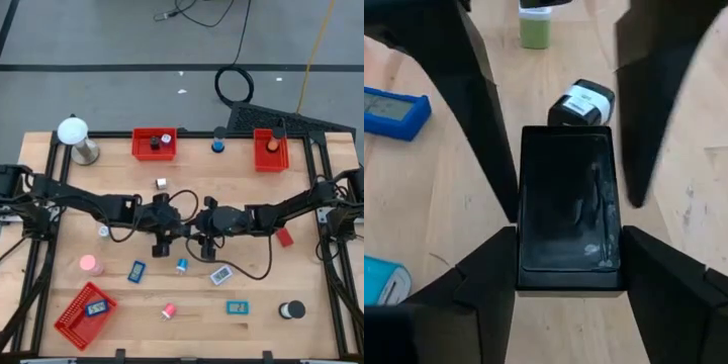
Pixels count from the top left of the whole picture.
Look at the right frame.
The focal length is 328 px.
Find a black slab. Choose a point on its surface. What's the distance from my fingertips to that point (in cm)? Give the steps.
Where the fingertips would meet: pixel (568, 239), depth ≈ 10.9 cm
Black slab: pixel (569, 206), depth ≈ 10.9 cm
Forward = object depth - fingertip depth = 10.9 - 10.9 = 0.0 cm
Right of the fingertips ≈ 0.0 cm
Down from the fingertips ≈ -1.1 cm
Total distance = √(forward² + right² + down²) = √(0.0² + 0.0² + (-1.1)²) = 1.1 cm
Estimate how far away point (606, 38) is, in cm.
32.6
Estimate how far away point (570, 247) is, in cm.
10.2
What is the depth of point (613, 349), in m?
0.152
